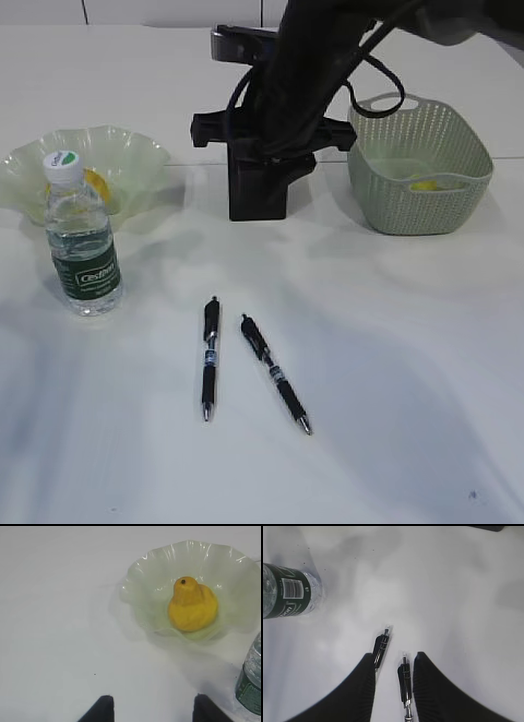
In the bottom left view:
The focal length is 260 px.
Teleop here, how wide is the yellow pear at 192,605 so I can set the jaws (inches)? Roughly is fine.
3 in.
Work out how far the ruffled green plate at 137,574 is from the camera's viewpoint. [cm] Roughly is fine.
43 cm.
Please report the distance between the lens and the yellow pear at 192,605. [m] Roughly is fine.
0.36 m.
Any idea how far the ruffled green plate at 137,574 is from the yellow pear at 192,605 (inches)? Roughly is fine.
5 in.
